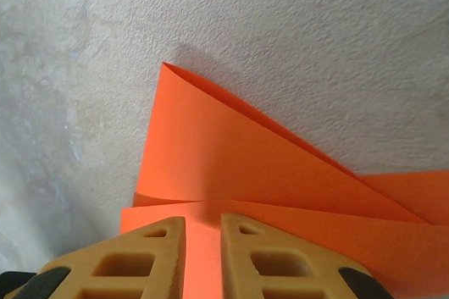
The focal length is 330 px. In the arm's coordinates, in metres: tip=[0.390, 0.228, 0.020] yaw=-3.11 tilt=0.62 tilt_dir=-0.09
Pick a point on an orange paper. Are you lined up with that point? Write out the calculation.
Orange paper: at (218, 157)
Where the gripper would land if lowered vertically: (215, 219)
Gap right in the image ≈ 0.001 m
Gap up in the image ≈ 0.021 m
Image right, in the arm's axes = (cos(yaw), sin(yaw)) = (cos(-3.11), sin(-3.11)) = (-1.000, -0.032)
Image up, in the arm's axes = (-sin(yaw), cos(yaw)) = (0.032, -1.000)
Move = gap right × image right + gap up × image up = 0.001 × (-1.000, -0.032) + 0.021 × (0.032, -1.000) = (0.000, -0.021) m
Target = tip + move = (0.390, 0.228) + (0.000, -0.021) = (0.390, 0.207) m
Length of the move = √(0.000² + (-0.021)²) = 0.021 m
Lined up (within 0.02 m)? 0.021 ≥ 0.02, so no
